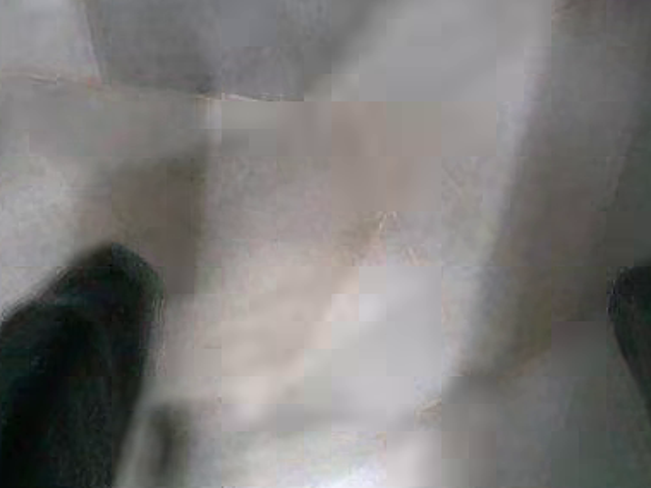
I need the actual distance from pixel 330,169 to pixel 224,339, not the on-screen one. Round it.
20 centimeters
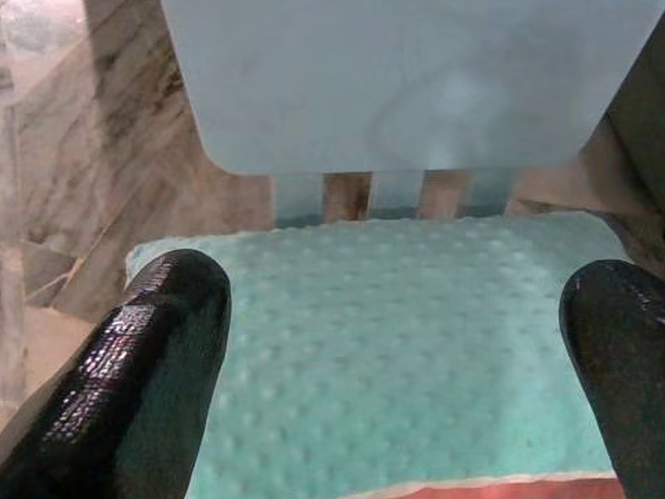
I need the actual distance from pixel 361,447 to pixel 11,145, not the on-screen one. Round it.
99 centimeters
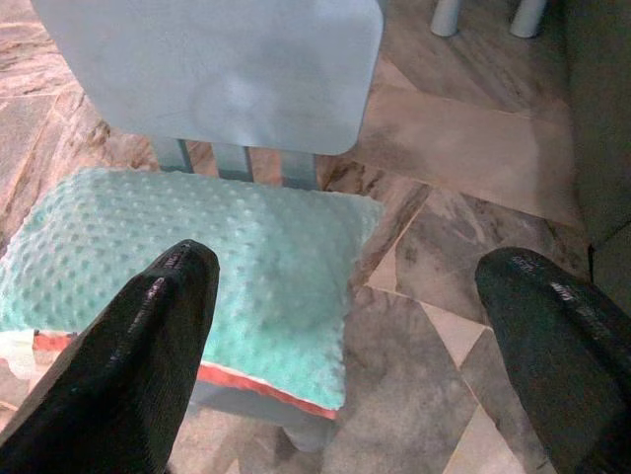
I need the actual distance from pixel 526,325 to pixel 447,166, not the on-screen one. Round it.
103 centimeters
